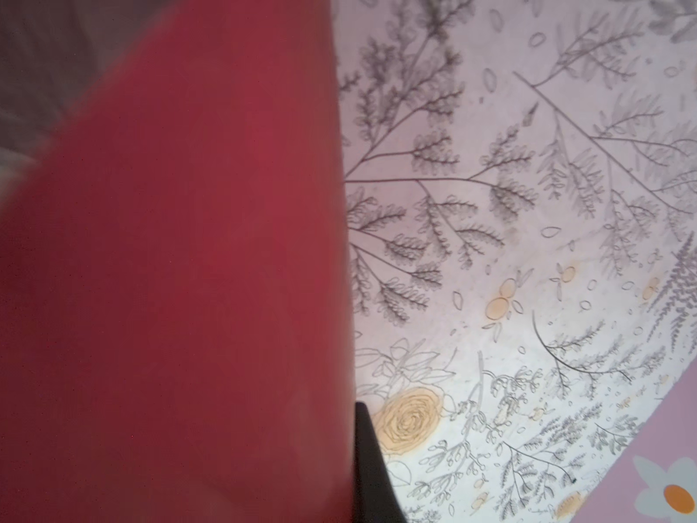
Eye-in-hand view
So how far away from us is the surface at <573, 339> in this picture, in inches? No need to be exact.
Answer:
approx. 6 inches
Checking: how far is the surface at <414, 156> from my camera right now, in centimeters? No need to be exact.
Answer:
approx. 10 centimeters
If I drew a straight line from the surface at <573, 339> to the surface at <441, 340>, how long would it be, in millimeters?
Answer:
approx. 93 millimeters
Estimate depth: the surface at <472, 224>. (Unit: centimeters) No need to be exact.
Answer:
approx. 11 centimeters
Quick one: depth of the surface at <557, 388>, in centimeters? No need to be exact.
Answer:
approx. 18 centimeters
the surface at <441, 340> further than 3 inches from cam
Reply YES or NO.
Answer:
YES
